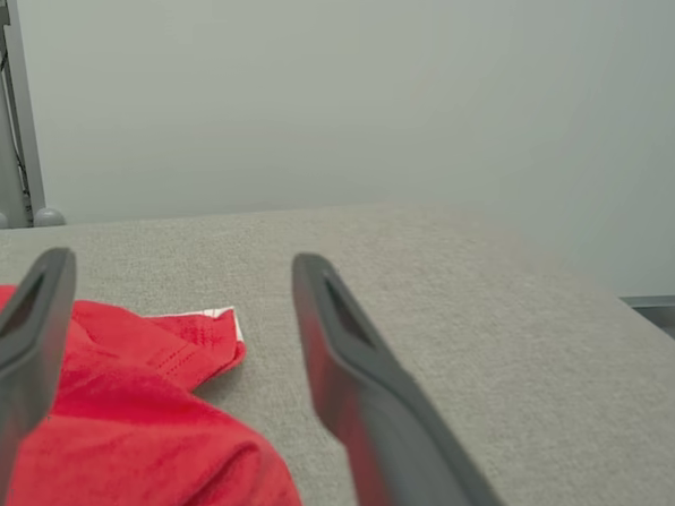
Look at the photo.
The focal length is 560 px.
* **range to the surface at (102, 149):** 0.62 meters
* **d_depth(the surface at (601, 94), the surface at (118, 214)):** 0.12 meters
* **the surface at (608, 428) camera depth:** 0.28 meters
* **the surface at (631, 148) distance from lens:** 0.85 meters
